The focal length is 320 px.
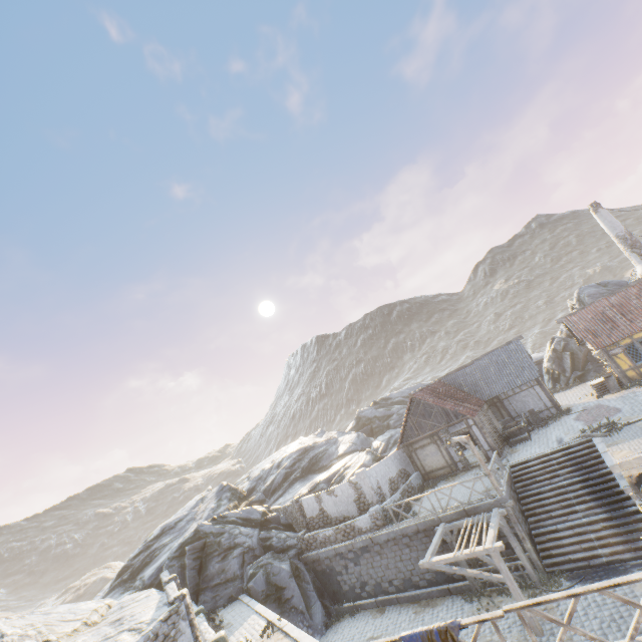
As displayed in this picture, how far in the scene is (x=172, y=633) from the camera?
1206cm

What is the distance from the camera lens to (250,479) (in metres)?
36.8

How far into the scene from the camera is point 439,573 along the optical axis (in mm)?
16453

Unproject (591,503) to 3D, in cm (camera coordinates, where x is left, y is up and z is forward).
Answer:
(-1240, -835, 1473)

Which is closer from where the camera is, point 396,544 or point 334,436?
point 396,544

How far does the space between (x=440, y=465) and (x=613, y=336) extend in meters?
14.7

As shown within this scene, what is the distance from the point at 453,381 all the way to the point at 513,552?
1465cm

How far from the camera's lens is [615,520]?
1374 centimetres

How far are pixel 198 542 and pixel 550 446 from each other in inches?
916

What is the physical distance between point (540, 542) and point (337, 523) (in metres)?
11.6

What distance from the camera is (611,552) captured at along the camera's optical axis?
515 inches

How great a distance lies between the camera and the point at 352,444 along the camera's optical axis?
34969mm

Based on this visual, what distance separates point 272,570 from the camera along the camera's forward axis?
20062 mm

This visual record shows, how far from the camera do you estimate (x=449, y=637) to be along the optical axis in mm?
7254

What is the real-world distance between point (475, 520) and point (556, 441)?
25.5ft

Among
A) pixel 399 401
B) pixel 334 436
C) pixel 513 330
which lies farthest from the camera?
pixel 513 330

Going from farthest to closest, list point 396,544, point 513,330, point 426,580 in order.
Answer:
point 513,330 → point 396,544 → point 426,580

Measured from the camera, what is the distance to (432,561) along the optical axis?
1345 cm

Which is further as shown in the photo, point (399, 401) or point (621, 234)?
point (399, 401)

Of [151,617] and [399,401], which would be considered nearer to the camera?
[151,617]

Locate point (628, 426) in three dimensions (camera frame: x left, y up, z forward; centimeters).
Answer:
(-1513, -521, 1580)

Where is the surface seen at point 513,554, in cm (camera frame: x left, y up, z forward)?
(-884, -1073, 1477)

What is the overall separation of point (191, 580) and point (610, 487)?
80.1ft
